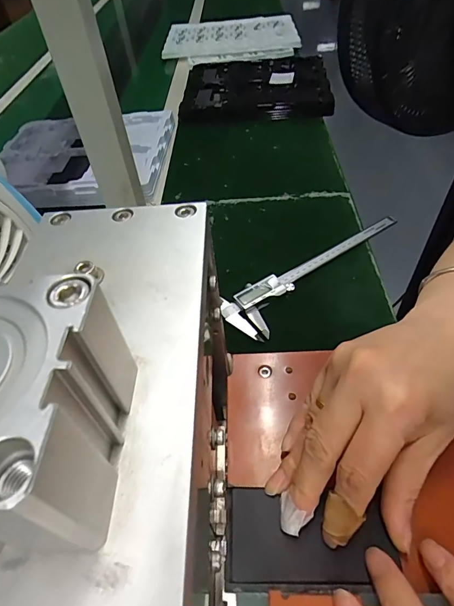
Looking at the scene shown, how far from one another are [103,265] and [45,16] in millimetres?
308

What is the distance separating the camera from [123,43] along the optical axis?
1.998 metres

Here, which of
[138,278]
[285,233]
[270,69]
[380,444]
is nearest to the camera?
[138,278]

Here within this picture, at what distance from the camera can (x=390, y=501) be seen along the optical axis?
19.7 centimetres

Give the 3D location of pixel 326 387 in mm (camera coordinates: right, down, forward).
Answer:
(54, 46, 210)

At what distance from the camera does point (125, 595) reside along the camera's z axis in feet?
0.280

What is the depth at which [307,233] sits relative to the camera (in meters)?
0.588

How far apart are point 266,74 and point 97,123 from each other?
1.973 feet

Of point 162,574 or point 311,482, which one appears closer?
point 162,574

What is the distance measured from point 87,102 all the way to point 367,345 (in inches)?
14.08

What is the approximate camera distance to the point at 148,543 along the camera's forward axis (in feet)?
0.302

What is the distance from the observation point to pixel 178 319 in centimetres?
13.6

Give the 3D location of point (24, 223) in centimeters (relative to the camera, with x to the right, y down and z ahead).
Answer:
(-18.2, -7.2, 34.3)

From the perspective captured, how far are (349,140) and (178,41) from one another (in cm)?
64.7

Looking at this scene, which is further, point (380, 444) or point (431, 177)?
point (431, 177)

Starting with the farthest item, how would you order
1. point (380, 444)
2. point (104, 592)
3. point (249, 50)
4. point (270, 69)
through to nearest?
point (249, 50) → point (270, 69) → point (380, 444) → point (104, 592)

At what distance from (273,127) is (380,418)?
27.88 inches

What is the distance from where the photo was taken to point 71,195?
1.966 feet

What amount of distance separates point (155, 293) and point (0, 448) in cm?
8.4

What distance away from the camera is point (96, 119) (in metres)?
0.395

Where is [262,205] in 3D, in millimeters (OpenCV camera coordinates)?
(54, -150, 585)

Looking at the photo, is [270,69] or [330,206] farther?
[270,69]

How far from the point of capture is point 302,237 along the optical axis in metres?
0.584
